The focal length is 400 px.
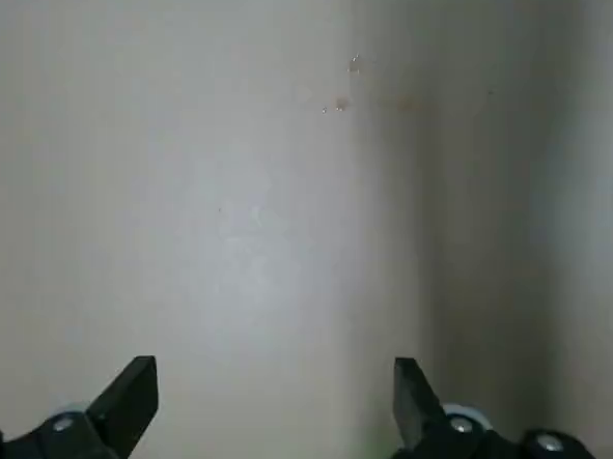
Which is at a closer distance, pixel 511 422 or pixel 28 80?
pixel 28 80

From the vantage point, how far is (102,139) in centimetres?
55.8

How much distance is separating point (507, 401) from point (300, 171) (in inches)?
18.79

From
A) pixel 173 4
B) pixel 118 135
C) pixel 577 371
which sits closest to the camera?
pixel 173 4

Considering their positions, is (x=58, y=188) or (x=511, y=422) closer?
(x=58, y=188)

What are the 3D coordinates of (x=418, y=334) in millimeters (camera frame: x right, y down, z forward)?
(167, 157, 603)

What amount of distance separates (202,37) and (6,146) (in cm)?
32.5

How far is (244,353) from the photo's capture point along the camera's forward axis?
2.043ft

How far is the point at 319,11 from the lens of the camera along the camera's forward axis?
0.512 meters

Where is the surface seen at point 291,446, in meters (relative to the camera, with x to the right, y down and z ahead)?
(-0.024, 0.358, 0.657)

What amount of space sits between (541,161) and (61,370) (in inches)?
31.17

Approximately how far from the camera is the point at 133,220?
0.583 meters

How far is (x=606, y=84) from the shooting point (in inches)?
20.41

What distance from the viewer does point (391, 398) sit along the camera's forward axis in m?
0.628

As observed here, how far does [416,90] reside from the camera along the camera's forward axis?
52.9 cm

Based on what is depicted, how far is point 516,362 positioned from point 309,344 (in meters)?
0.312

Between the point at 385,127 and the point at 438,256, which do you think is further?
the point at 438,256

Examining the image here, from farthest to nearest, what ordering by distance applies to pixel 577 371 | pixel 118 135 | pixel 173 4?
pixel 577 371 → pixel 118 135 → pixel 173 4

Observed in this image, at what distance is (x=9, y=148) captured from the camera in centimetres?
56.5

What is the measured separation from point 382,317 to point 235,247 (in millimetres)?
240

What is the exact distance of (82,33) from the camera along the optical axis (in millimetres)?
528

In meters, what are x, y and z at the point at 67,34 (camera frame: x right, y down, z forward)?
(-0.318, -0.260, 0.529)

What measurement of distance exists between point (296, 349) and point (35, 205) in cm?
44.4
